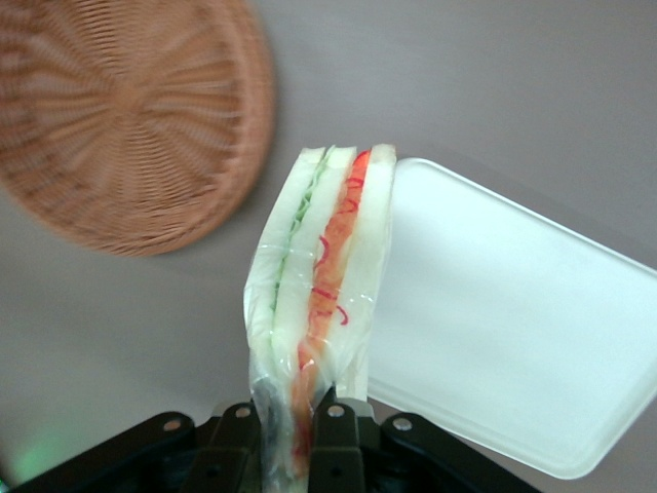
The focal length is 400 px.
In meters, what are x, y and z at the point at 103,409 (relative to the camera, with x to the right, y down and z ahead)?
(-0.292, 0.202, 0.507)

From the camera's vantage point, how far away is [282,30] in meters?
0.373

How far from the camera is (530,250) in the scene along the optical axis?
16.34 inches

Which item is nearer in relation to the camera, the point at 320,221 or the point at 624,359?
the point at 320,221

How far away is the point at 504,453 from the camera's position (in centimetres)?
48.1

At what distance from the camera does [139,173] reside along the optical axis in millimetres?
407

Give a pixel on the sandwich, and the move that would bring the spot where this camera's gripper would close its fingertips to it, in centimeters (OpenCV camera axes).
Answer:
[319, 298], offset (0.8, -3.6, -1.9)

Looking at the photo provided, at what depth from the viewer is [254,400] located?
0.124m

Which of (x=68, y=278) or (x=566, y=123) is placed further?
(x=68, y=278)

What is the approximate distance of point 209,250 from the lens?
0.437 m

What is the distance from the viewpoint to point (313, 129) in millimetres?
396

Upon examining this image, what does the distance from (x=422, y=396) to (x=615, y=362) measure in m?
0.217

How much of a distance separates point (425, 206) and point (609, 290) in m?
0.218

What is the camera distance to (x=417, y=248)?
1.382 ft

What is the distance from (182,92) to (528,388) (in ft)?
1.608

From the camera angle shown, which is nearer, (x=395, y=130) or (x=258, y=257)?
(x=258, y=257)

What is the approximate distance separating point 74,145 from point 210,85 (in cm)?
15.9

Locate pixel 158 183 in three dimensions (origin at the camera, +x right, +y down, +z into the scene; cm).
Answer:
(-17.7, -7.0, 40.8)
